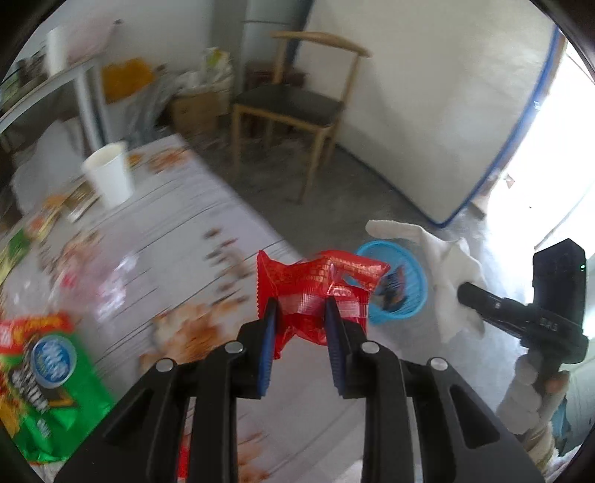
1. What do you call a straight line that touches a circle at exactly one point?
It is called a tangent.
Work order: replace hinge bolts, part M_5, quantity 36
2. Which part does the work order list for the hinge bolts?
The work order lists part M_5.
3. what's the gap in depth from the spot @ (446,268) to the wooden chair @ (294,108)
55.8 centimetres
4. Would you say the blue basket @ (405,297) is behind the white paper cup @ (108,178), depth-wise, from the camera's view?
Yes
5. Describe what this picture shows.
A black two-fingered gripper holds a crumpled red wrapper over a littered table, while another gripper on the right holds a piece of whitish material above a blue basket on the floor.
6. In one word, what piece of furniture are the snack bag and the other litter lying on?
Table
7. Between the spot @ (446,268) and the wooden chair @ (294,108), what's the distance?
77.5 centimetres
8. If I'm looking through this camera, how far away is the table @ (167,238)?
25.2 centimetres
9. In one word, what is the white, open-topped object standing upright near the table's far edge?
Cup
